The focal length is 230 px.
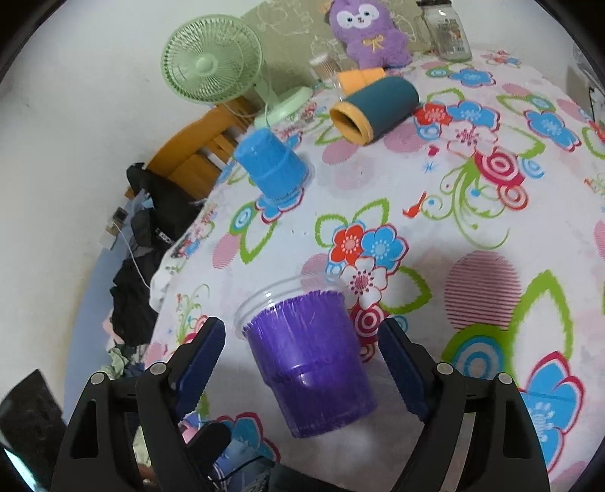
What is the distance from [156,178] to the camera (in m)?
0.819

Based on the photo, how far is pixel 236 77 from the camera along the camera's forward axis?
34.3 centimetres

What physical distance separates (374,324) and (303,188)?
7.31 inches

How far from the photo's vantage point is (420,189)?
0.181 meters

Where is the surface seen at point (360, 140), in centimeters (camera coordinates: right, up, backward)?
(7.4, 14.6, -25.4)

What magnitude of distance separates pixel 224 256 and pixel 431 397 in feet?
0.942

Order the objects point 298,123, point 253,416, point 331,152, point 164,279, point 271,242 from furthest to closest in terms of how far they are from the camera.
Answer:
point 164,279, point 298,123, point 331,152, point 271,242, point 253,416

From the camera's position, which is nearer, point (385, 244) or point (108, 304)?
point (385, 244)

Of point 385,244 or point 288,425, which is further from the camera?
point 385,244

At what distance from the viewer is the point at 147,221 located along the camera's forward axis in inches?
31.27

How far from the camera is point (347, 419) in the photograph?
92 millimetres

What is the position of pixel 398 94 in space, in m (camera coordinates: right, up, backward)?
(0.115, 0.195, -0.206)

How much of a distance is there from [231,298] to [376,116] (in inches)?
10.30

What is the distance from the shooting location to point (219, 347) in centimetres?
9.9

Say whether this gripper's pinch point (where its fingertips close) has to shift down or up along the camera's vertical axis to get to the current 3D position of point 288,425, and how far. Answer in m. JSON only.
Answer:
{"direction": "down", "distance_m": 0.055}

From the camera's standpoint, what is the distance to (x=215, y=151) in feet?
2.402

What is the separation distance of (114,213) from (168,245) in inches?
23.57

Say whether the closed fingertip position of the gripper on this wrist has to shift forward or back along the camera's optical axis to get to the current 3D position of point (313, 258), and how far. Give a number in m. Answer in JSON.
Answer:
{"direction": "forward", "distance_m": 0.083}

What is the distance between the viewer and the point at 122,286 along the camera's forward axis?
890mm

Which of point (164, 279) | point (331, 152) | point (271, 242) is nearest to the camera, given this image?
point (271, 242)

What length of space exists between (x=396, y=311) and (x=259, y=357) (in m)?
0.095

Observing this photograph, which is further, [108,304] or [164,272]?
[108,304]

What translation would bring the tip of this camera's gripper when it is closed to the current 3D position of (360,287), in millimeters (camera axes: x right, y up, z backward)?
(44, 15, -43)

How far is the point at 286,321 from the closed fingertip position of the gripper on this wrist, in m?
0.020

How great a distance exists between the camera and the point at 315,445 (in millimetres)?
126

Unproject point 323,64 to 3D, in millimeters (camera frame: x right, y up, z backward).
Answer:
(53, 461, -407)

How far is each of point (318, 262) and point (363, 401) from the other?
5.09 inches
